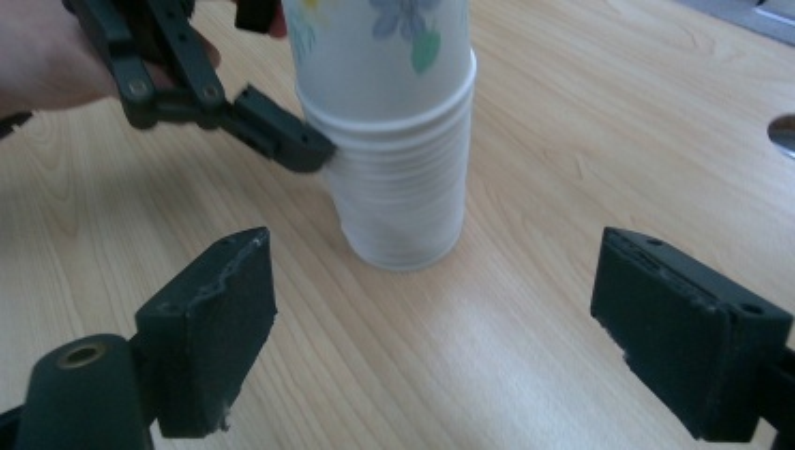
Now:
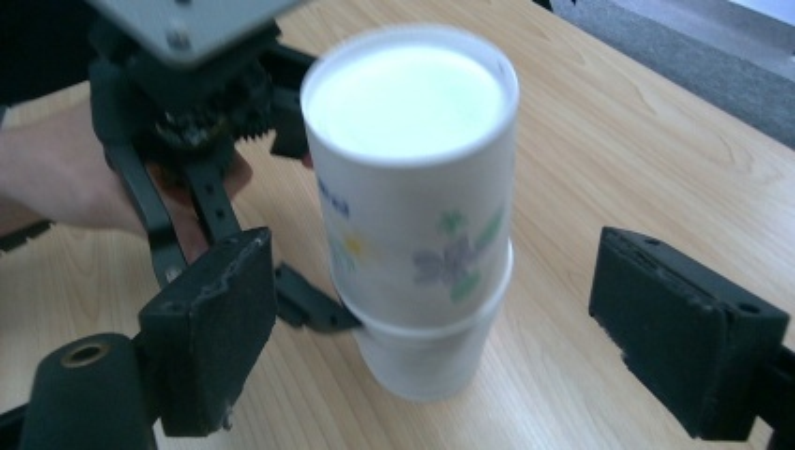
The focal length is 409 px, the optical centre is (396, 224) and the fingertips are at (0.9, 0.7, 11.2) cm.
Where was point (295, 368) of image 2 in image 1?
[277, 253]
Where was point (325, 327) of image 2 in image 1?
[298, 150]
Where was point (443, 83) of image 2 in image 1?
out of view
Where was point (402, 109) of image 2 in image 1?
out of view
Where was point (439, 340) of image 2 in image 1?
[411, 147]
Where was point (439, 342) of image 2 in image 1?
[411, 151]
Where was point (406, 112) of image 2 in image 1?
out of view
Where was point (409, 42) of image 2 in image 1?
out of view
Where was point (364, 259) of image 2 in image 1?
[322, 14]
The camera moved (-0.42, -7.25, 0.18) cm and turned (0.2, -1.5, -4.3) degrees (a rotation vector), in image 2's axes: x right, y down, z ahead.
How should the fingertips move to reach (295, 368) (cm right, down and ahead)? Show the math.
Same point in image 1: (277, 253)
Lens distortion: small
Without the rotation = (277, 253) rotated by (-0.2, 1.5, 4.3) degrees = (287, 246)
Disparity in y = 246 - 368 = -122 px
Pixels from centre = 246 - 224 = 22 px
Depth = (focal length · move down - pixels from centre · move ahead) / disparity = (409 · (-7.25) - 22 · 0.18) / (-122) = (-2965.25 - 3.96) / (-122) = -2969.21 / (-122) = 24.3 cm
Right of the camera = (x - centre x) · depth / focal length = (295 - 396) · 24.3 / 409 = -6.0 cm
Down from the camera = (y - centre y) · depth / focal length = (368 - 224) · 24.3 / 409 = 8.6 cm
Offset = (right, down, depth) - fingertips = (-6.0, 8.6, 24.3) - (0.9, 0.7, 11.2) = (-6.9, 7.9, 13.1) cm
Between the fingers? no
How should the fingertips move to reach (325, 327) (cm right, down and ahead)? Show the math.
Same point in image 1: (298, 150)
Lens distortion: small
Without the rotation = (298, 150) rotated by (-0.2, 1.5, 4.3) degrees = (315, 145)
Disparity in y = 145 - 327 = -182 px
Pixels from centre = 145 - 224 = -79 px
Depth = (focal length · move down - pixels from centre · move ahead) / disparity = (409 · (-7.25) - (-79) · 0.18) / (-182) = (-2965.25 - (-14.22)) / (-182) = -2951.03 / (-182) = 16.2 cm
Right of the camera = (x - centre x) · depth / focal length = (325 - 396) · 16.2 / 409 = -2.8 cm
Down from the camera = (y - centre y) · depth / focal length = (327 - 224) · 16.2 / 409 = 4.1 cm
Offset = (right, down, depth) - fingertips = (-2.8, 4.1, 16.2) - (0.9, 0.7, 11.2) = (-3.7, 3.4, 5.0) cm
Between the fingers? no
